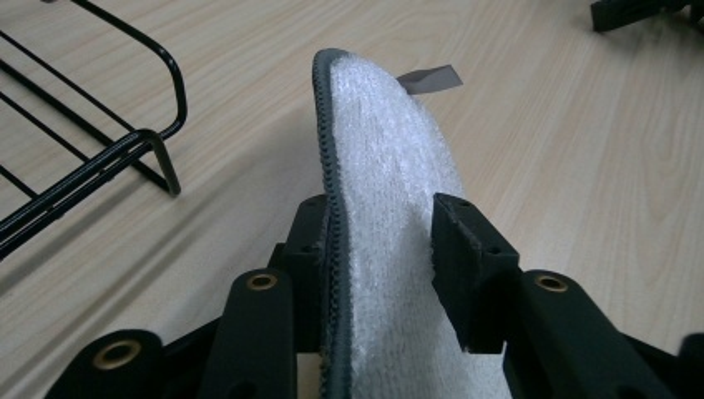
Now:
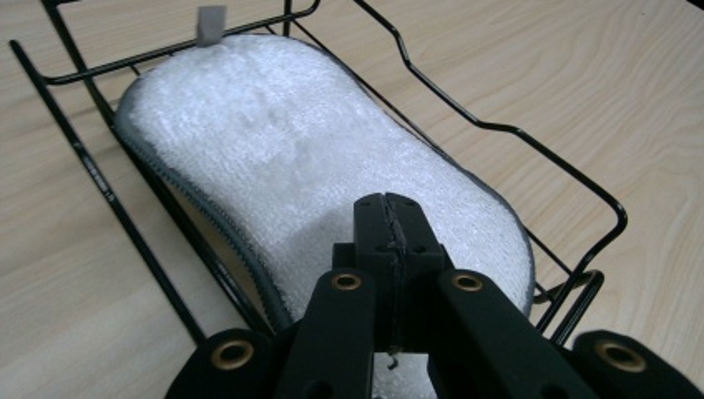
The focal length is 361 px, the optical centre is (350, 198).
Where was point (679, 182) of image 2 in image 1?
[415, 47]
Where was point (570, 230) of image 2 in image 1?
[261, 113]
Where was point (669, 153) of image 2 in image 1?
[411, 22]
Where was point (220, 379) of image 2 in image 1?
on the gripper
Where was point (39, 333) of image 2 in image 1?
out of view
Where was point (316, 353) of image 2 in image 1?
on the gripper
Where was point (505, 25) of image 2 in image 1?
out of view
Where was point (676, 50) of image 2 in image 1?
out of view
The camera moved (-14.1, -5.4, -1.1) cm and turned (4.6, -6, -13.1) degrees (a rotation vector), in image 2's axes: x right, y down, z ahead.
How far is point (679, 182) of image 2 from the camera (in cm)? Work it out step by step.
In image 1: (415, 47)
Lens distortion: small
With the camera's turn undone = (415, 47) rotated by (-4.6, 6, 13.1) degrees = (482, 99)
Parallax in x = 482 - 679 = -197 px
Pixels from centre = 482 - 350 = 132 px
Depth = (focal length * move right - pixels from centre * move ahead) / parallax = (361 * (-14.1) - 132 * (-1.1)) / (-197) = (-5090.1 - (-145.2)) / (-197) = -4944.9 / (-197) = 25.1 cm
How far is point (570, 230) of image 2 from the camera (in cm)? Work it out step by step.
In image 1: (261, 113)
Lens distortion: small
With the camera's turn undone = (261, 113) rotated by (-4.6, 6, 13.1) degrees = (319, 131)
Parallax in x = 319 - 570 = -251 px
Pixels from centre = 319 - 350 = -31 px
Depth = (focal length * move right - pixels from centre * move ahead) / parallax = (361 * (-14.1) - (-31) * (-1.1)) / (-251) = (-5090.1 - 34.1) / (-251) = -5124.2 / (-251) = 20.4 cm
